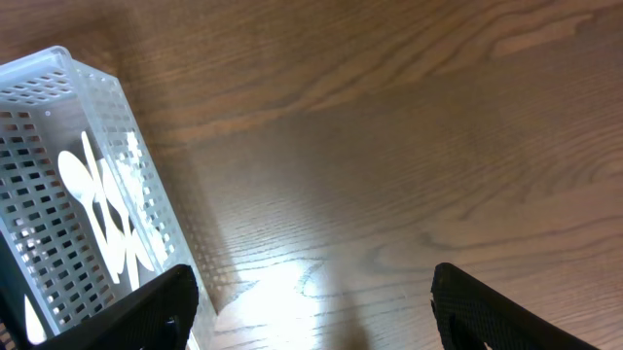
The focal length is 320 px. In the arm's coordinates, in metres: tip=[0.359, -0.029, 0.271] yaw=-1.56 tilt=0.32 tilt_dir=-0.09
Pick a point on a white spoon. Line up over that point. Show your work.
White spoon: pixel (74, 173)
Spot straight below the gripper: (301, 177)
Gap right in the picture ≈ -0.257 m
Gap up in the picture ≈ 0.006 m
Picture right, in the arm's axes = (cos(yaw), sin(yaw)) = (cos(-1.56), sin(-1.56)) = (0.011, -1.000)
Picture up, in the arm's axes = (-sin(yaw), cos(yaw)) = (1.000, 0.011)
Move = gap right · picture right + gap up · picture up = -0.257 · (0.011, -1.000) + 0.006 · (1.000, 0.011) = (0.003, 0.257) m
Goal = tip + move = (0.359, -0.029) + (0.003, 0.257) = (0.362, 0.228) m
Distance to move = √(0.003² + 0.257²) = 0.257 m
Lined up before the move (within 0.02 m)? 0.257 ≥ 0.02, so no
